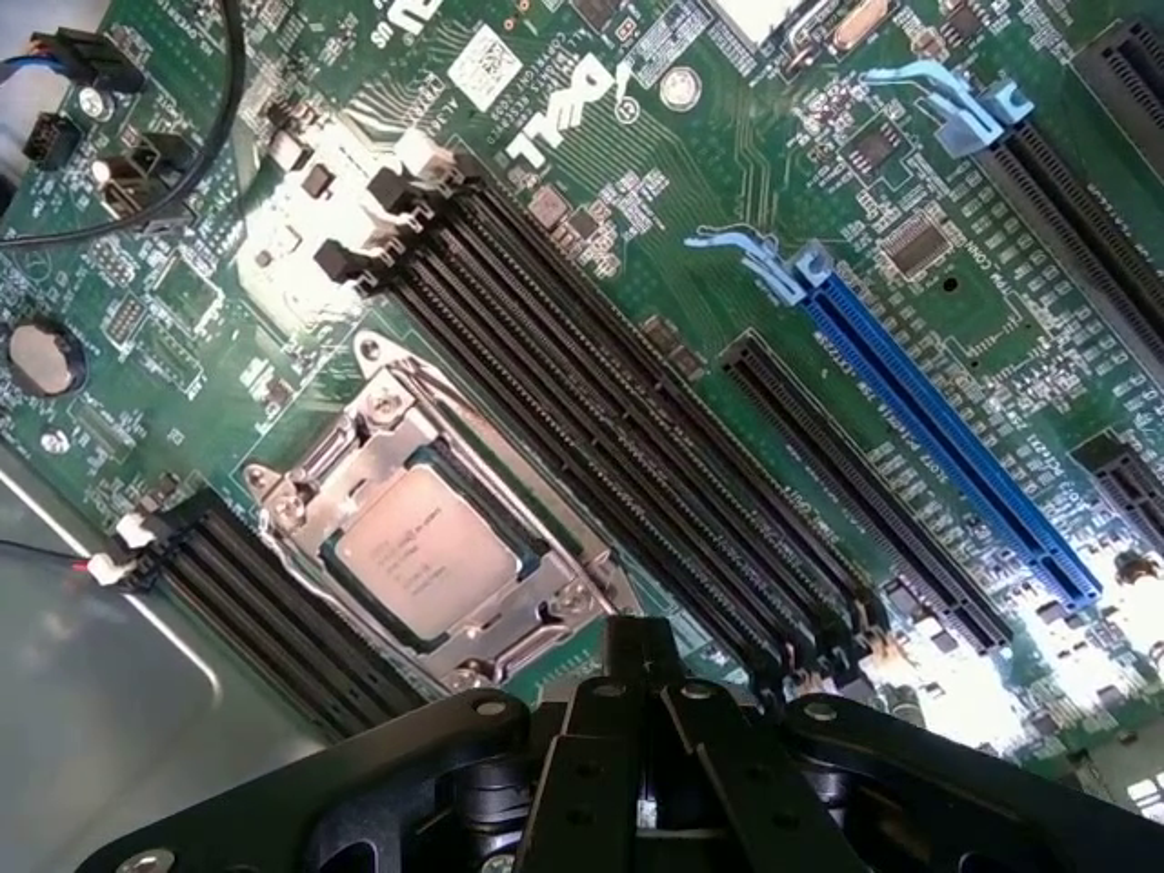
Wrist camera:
In camera coordinates, the cpu at x=421, y=562 has a depth of 19.1 centimeters.
The cpu at x=421, y=562 is approximately 4.0 centimeters in width.
Looking through the camera, the green motherboard at x=637, y=219 is about 15.5 centimeters away.
